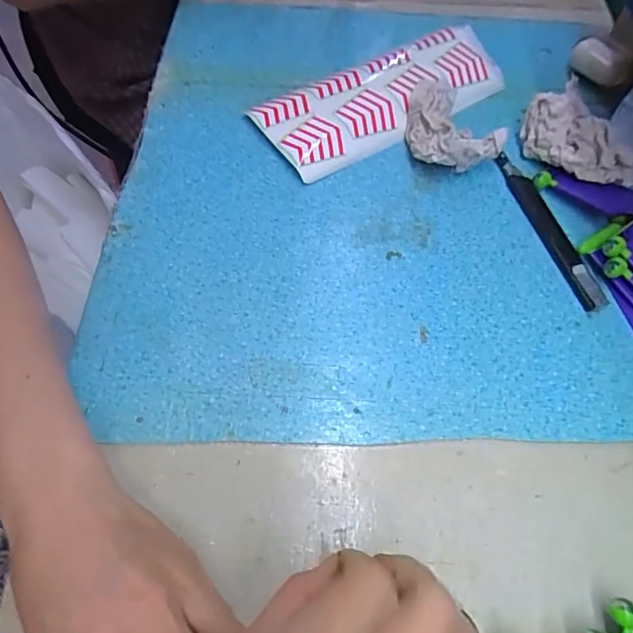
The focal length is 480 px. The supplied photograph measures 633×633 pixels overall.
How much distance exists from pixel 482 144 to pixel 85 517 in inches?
13.84

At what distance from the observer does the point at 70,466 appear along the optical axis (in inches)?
9.47

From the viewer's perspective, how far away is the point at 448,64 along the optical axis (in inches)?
16.78

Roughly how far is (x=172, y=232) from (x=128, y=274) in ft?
0.145

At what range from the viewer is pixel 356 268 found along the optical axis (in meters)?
0.345

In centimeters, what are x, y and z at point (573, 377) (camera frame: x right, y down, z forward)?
(16.6, 3.9, 31.3)

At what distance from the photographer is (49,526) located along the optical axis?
218mm

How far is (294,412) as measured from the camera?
297 mm

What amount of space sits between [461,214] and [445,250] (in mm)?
40

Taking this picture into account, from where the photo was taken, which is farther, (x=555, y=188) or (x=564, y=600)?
(x=555, y=188)

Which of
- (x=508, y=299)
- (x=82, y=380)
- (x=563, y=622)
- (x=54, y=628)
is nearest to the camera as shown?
(x=54, y=628)

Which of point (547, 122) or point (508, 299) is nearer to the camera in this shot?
point (508, 299)

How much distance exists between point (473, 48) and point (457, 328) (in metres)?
0.267

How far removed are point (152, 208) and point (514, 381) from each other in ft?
0.928

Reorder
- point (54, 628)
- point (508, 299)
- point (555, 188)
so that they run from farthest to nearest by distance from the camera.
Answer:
point (555, 188), point (508, 299), point (54, 628)

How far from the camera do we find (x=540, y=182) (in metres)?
0.375

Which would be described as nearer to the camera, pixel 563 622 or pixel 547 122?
pixel 563 622

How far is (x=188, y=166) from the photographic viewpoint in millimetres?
382

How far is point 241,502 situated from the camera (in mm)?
273

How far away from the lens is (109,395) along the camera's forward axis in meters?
0.296

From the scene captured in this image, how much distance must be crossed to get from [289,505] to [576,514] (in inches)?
6.43

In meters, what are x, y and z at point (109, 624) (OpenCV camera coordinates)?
(-0.084, 0.125, 0.196)

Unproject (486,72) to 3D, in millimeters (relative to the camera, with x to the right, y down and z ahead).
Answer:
(152, -219, 433)
